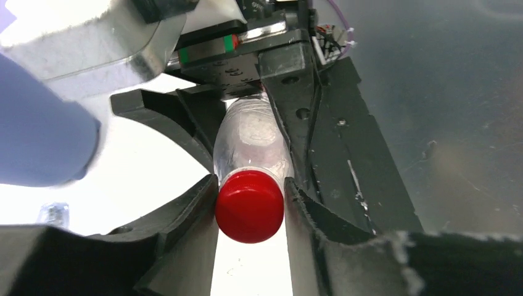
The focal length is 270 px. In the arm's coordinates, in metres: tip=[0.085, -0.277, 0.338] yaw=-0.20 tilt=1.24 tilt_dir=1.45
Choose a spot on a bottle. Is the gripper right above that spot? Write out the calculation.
Bottle: pixel (253, 164)
Going straight down, the gripper lands at: (250, 181)
Offset right in the image ≈ 0.005 m
Offset up in the image ≈ 0.005 m
Image right, in the arm's axes = (cos(yaw), sin(yaw)) = (cos(-0.20), sin(-0.20)) = (0.980, -0.199)
Image up, in the arm's axes = (-sin(yaw), cos(yaw)) = (0.199, 0.980)
Move = offset right × image right + offset up × image up = 0.005 × (0.980, -0.199) + 0.005 × (0.199, 0.980) = (0.006, 0.004) m
New position = tip + move = (0.085, -0.277) + (0.006, 0.004) = (0.091, -0.273) m
Distance to move = √(0.006² + 0.004²) = 0.007 m
Lined up (within 0.02 m)? 0.007 < 0.02, so yes
